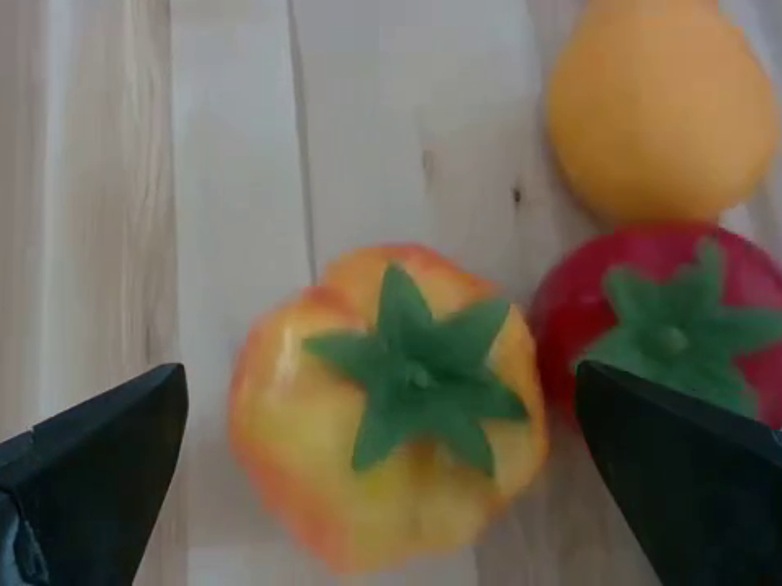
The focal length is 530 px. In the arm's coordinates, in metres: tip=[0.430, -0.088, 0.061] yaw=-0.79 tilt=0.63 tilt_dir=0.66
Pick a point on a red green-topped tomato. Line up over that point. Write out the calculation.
Red green-topped tomato: at (670, 301)
Going straight down, the gripper lands at: (381, 390)
Offset right in the image: about 0.068 m
Offset up in the image: about 0.020 m
Image right, in the arm's axes = (cos(yaw), sin(yaw)) = (cos(-0.79), sin(-0.79)) = (0.704, -0.710)
Image up, in the arm's axes = (-sin(yaw), cos(yaw)) = (0.710, 0.704)
Move = offset right * image right + offset up * image up = 0.068 * (0.704, -0.710) + 0.020 * (0.710, 0.704) = (0.062, -0.034) m
Target = tip + move = (0.430, -0.088) + (0.062, -0.034) = (0.492, -0.122) m
Length of the move = sqrt(0.062^2 + (-0.034)^2) = 0.071 m
Lined up to begin with (within 0.02 m)? 0.071 >= 0.02, so no
